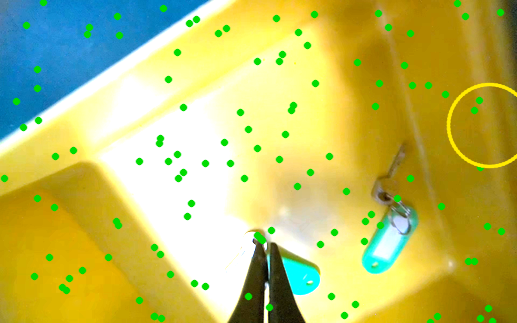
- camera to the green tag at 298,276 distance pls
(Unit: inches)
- about 4.6 inches
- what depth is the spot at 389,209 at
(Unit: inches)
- about 4.4 inches
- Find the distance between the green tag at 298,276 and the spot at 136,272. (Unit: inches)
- about 4.0 inches
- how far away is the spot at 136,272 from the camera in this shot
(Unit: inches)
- about 4.4 inches
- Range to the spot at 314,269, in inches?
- about 4.7 inches
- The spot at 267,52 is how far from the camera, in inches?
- about 3.6 inches
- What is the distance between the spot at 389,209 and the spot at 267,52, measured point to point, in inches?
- about 4.5 inches
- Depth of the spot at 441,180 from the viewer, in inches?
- about 4.1 inches
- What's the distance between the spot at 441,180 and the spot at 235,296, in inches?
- about 5.6 inches
